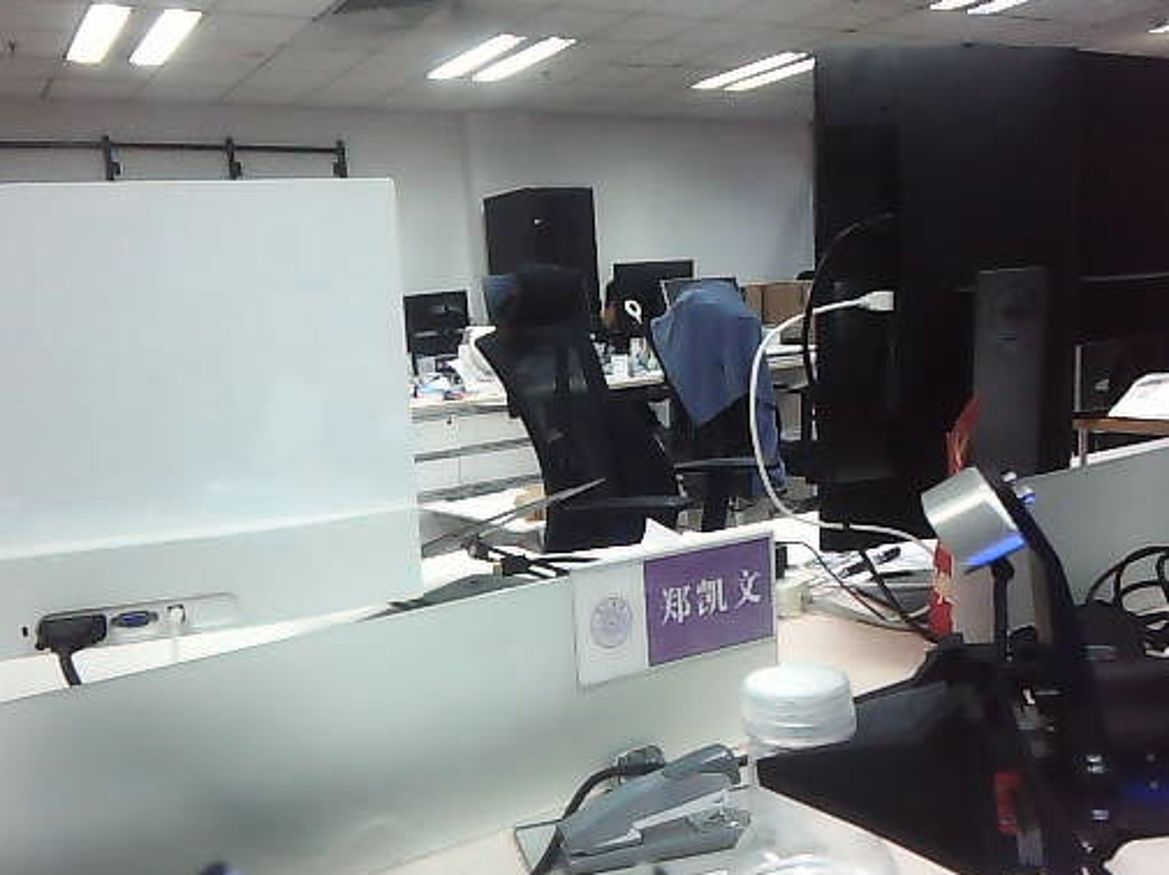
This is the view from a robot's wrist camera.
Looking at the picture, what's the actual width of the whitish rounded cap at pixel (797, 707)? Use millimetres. Something like 40 mm.
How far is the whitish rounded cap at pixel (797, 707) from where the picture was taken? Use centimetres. About 39.0 cm from the camera.
